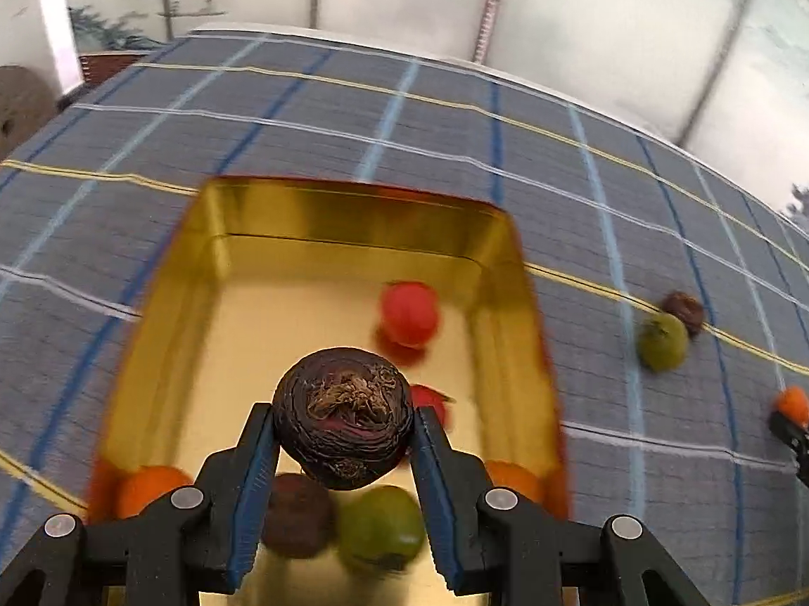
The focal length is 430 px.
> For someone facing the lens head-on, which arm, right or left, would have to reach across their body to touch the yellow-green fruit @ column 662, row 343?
right
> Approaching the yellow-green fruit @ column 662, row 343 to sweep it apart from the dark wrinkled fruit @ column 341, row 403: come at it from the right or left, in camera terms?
left
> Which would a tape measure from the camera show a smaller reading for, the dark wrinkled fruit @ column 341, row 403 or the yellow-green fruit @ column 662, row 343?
the dark wrinkled fruit
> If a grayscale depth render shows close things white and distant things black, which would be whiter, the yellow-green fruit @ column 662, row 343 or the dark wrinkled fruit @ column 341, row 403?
the dark wrinkled fruit
